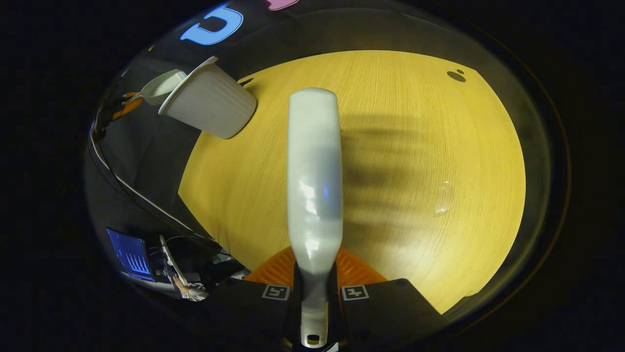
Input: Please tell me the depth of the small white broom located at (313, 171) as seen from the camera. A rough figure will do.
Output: Estimated at 0.09 meters.
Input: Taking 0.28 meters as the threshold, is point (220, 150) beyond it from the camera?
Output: yes
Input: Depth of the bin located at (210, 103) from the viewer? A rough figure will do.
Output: I'd estimate 0.28 meters.
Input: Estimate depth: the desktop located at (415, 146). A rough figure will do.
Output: Roughly 0.19 meters from the viewpoint.
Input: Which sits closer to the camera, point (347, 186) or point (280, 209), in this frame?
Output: The closer one is point (347, 186).
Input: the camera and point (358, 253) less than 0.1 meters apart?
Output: no
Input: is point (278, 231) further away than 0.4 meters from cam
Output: no
